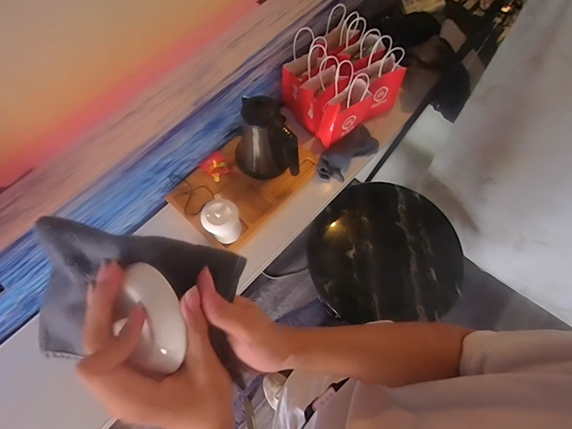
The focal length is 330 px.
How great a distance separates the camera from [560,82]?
64.2 cm

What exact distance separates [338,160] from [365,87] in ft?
0.62

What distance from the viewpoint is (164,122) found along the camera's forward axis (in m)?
0.69

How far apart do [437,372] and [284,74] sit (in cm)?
77.9

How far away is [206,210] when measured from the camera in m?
0.72

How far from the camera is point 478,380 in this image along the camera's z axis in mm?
301

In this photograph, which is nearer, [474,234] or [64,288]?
[64,288]

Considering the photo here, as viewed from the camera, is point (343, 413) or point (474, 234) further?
point (474, 234)

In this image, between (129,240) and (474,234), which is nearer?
(129,240)

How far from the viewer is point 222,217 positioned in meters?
0.72

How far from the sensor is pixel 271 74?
34.16 inches

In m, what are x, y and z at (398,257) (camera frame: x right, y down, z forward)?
(0.336, 0.130, 0.989)

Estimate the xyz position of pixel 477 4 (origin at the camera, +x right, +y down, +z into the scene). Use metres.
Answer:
(0.713, -0.781, 1.234)

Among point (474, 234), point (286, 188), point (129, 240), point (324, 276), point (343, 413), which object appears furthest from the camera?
point (474, 234)

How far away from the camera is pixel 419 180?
1328mm

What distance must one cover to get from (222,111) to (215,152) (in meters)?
0.12

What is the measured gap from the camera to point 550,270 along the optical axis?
1003mm

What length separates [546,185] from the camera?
2.692 feet

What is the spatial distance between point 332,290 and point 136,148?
632 millimetres

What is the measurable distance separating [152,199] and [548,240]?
1.09 metres

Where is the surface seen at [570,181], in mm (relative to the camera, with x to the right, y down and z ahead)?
(673, -78, 784)

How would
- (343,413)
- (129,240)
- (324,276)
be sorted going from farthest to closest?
(324,276)
(343,413)
(129,240)

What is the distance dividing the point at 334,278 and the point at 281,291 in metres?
0.50
